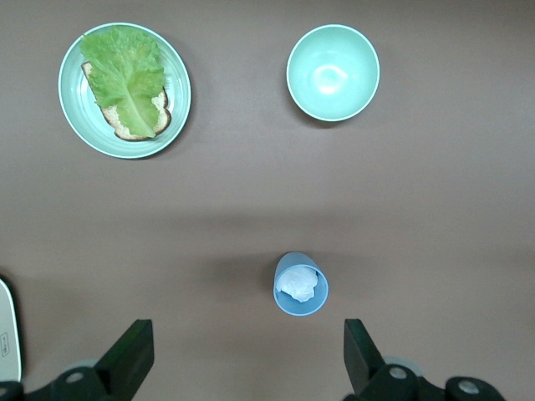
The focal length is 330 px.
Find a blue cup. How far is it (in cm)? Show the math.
Location: (294, 259)
Endpoints: (300, 253), (300, 316)
Size in the image = 316 - 253 = 63 px
Actual size ≈ 9.8 cm
Depth = focal length * actual size / size in the image = 330 * 9.8 / 63 = 51.3 cm
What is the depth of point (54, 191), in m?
0.54
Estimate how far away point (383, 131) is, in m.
0.54
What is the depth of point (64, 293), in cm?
56.9
